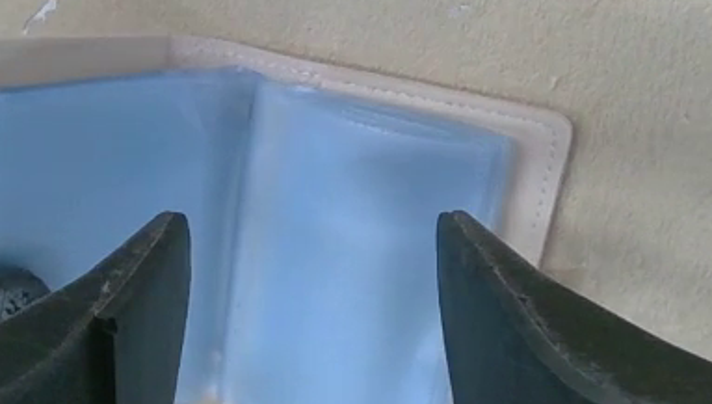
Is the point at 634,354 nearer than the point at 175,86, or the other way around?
the point at 634,354

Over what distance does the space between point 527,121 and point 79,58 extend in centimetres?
10.2

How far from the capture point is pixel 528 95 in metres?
0.184

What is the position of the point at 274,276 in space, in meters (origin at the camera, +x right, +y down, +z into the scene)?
(-0.021, 0.019, 0.207)

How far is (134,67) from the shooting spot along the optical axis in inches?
7.71

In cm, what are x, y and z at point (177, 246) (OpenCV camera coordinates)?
(-2.9, 0.7, 13.1)

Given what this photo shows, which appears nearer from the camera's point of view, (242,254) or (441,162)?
(441,162)

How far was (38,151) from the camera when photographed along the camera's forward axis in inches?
6.47

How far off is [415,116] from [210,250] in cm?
6.2

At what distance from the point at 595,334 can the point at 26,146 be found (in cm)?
12.1

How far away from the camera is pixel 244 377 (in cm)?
22.3

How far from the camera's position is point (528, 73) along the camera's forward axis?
18.2cm

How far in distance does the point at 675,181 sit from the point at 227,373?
0.126 m

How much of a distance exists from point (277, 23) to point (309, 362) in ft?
0.285

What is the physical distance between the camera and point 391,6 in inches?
7.25

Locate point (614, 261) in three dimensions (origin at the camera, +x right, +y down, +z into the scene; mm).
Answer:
(60, 14, 193)

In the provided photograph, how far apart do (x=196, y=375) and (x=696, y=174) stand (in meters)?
0.138

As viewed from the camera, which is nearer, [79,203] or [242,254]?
[79,203]

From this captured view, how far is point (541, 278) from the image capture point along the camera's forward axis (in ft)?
0.362

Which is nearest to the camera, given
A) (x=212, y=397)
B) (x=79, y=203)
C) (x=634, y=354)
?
(x=634, y=354)

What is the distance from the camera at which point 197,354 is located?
22.0 centimetres

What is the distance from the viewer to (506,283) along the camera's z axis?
107 millimetres

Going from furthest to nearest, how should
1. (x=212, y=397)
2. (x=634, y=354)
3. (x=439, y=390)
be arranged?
(x=212, y=397) > (x=439, y=390) > (x=634, y=354)
